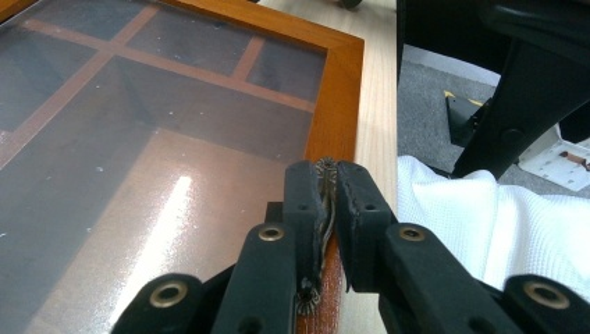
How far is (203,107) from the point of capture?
0.574 feet

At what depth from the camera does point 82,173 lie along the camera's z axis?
0.137 meters

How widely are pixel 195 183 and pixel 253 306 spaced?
0.353 ft

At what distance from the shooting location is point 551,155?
108.3 centimetres

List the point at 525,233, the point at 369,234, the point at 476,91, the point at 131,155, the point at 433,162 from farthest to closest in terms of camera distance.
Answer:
the point at 476,91, the point at 433,162, the point at 525,233, the point at 131,155, the point at 369,234

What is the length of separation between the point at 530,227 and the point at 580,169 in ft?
3.928

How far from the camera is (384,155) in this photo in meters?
0.235

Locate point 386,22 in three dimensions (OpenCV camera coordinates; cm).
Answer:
(10.8, -17.2, 35.8)

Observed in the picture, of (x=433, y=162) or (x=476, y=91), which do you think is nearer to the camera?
(x=433, y=162)

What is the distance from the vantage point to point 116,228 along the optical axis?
0.400ft

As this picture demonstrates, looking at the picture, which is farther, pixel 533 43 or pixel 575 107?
pixel 575 107

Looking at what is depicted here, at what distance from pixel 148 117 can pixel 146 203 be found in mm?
57

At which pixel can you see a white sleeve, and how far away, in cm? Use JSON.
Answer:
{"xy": [487, 223], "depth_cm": 24.5}

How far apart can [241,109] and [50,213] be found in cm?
10.2

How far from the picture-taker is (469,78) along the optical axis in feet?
4.704

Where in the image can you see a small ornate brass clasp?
[323, 166]

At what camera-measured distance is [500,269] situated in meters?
0.228

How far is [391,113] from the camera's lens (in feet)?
0.875

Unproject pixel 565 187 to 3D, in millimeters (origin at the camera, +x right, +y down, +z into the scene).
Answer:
(1047, 77, 1160)
